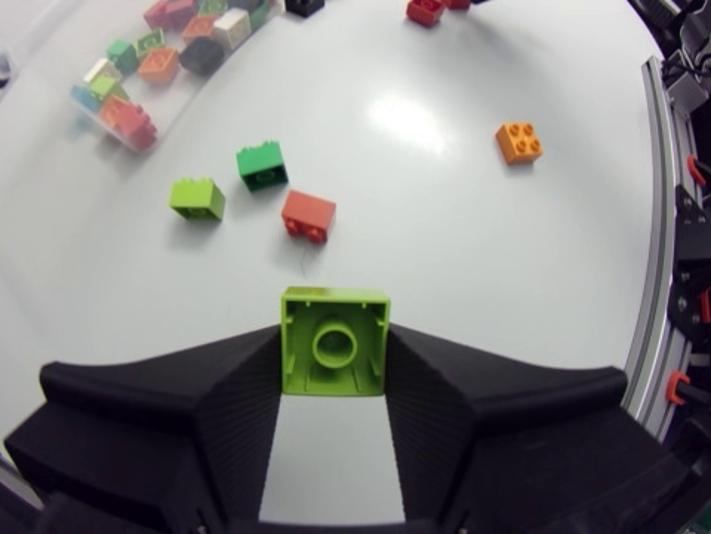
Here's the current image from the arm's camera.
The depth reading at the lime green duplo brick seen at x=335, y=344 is 0.104m.
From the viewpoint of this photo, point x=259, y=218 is 0.238m away.
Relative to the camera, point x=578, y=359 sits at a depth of 0.238m.
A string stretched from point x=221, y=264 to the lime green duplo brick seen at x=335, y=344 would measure 0.157m.
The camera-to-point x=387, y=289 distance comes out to 0.237m.
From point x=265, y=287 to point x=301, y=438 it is 0.112m.
